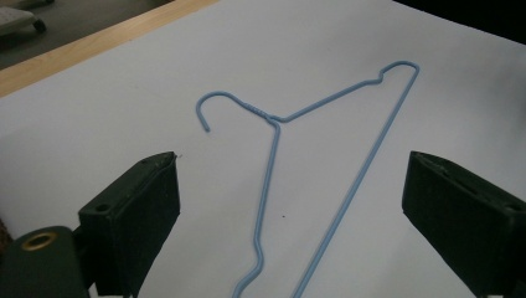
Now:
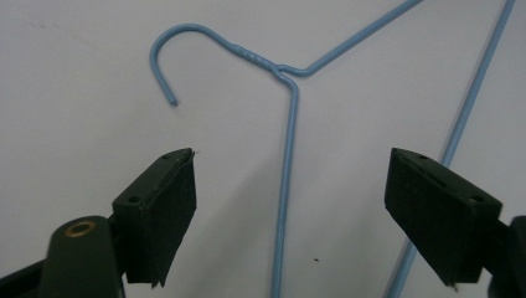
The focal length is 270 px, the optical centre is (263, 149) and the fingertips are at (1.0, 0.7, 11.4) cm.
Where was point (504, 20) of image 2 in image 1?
[400, 104]
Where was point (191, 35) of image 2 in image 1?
[220, 97]
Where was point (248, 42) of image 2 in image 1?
[254, 103]
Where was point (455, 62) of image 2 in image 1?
[373, 122]
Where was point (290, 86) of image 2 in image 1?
[276, 126]
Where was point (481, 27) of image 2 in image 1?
[388, 106]
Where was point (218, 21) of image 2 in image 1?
[237, 91]
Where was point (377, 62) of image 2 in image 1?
[328, 118]
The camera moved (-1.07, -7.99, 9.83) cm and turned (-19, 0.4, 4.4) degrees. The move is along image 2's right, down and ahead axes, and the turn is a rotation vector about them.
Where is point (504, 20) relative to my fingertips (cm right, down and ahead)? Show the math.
In image 1: (400, 104)
Lens distortion: small
Without the rotation = (400, 104) rotated by (19, -0.4, -4.4) degrees = (407, -9)
Parallax in x = 407 - 504 = -97 px
Pixels from centre = 407 - 263 = 144 px
Depth = (focal length * move right - pixels from centre * move ahead) / parallax = (270 * (-1.07) - 144 * 9.83) / (-97) = (-288.9 - 1415.52) / (-97) = -1704.42 / (-97) = 17.6 cm
Right of the camera = (x - centre x) * depth / focal length = (504 - 263) * 17.6 / 270 = 15.7 cm
Down from the camera = (y - centre y) * depth / focal length = (20 - 149) * 17.6 / 270 = -8.4 cm
Offset = (right, down, depth) - fingertips = (15.7, -8.4, 17.6) - (1.0, 0.7, 11.4) = (14.7, -9.1, 6.2) cm
Is that point where the fingertips would close? no
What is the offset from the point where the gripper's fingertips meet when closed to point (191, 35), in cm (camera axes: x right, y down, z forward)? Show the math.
In image 1: (220, 97)
Lens distortion: small
Without the rotation = (220, 97) rotated by (19, -0.4, -4.4) degrees = (204, -2)
Parallax in y = -2 - 35 = -37 px
Pixels from centre = -2 - 149 = -151 px
Depth = (focal length * move down - pixels from centre * move ahead) / parallax = (270 * (-7.99) - (-151) * 9.83) / (-37) = (-2157.3 - (-1484.33)) / (-37) = -672.97 / (-37) = 18.2 cm
Right of the camera = (x - centre x) * depth / focal length = (191 - 263) * 18.2 / 270 = -4.9 cm
Down from the camera = (y - centre y) * depth / focal length = (35 - 149) * 18.2 / 270 = -7.7 cm
Offset = (right, down, depth) - fingertips = (-4.9, -7.7, 18.2) - (1.0, 0.7, 11.4) = (-5.9, -8.4, 6.8) cm
Is that point where the fingertips would close? no
